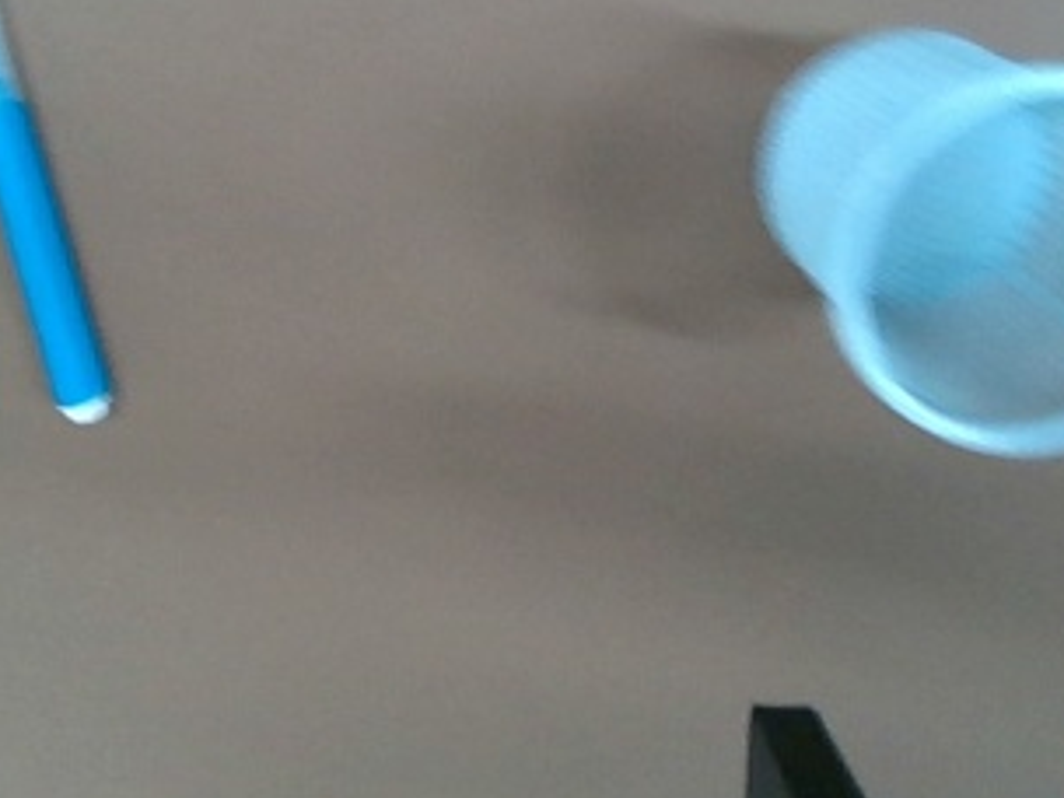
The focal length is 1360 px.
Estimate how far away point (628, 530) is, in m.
0.430
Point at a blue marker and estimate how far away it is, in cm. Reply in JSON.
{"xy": [36, 232], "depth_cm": 39.6}
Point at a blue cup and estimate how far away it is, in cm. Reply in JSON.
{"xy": [1023, 239], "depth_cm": 39.6}
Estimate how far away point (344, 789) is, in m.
0.458
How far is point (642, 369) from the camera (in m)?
0.414
